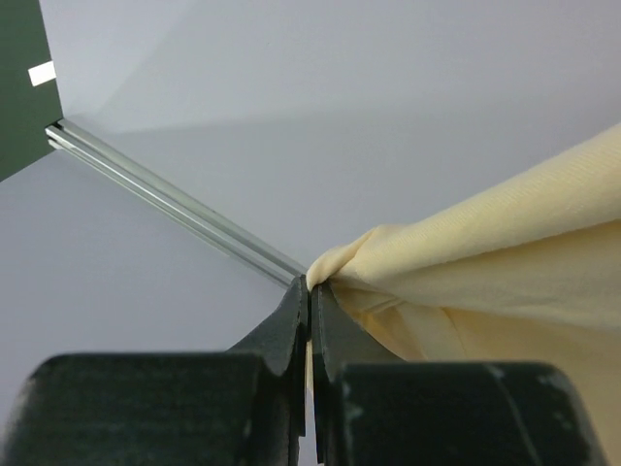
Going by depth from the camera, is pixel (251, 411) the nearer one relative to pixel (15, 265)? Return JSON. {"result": true}
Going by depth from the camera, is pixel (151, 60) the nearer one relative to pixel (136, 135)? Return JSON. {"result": true}
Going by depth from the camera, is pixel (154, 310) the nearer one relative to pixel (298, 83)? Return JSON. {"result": false}
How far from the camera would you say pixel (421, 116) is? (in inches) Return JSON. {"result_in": 12.4}
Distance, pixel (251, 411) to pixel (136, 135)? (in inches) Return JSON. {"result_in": 20.6}
